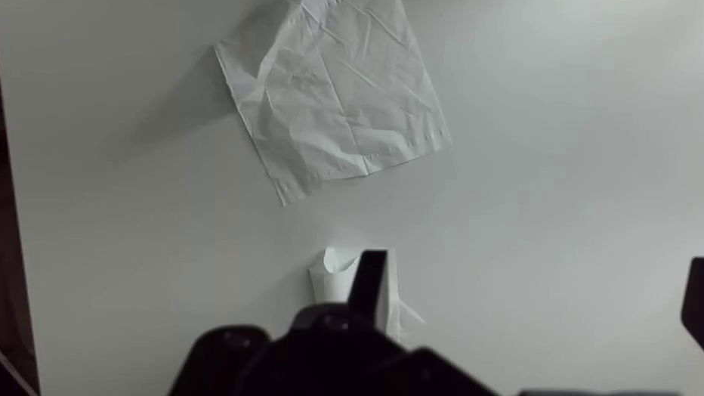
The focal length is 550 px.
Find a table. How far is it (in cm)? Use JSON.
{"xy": [538, 261], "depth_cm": 67.8}
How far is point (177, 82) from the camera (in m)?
0.591
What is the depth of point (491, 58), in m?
0.604
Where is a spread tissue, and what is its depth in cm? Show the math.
Pixel: (334, 79)
Opposite edges: (236, 108), (416, 43)
Size in pixels = √((416 - 236)² + (108 - 43)²) = 191 px
True size ≈ 20.6 cm
Distance from the camera = focal length · true size / size in pixels = 550 · 20.6 / 191 = 59.3 cm
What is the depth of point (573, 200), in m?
0.658
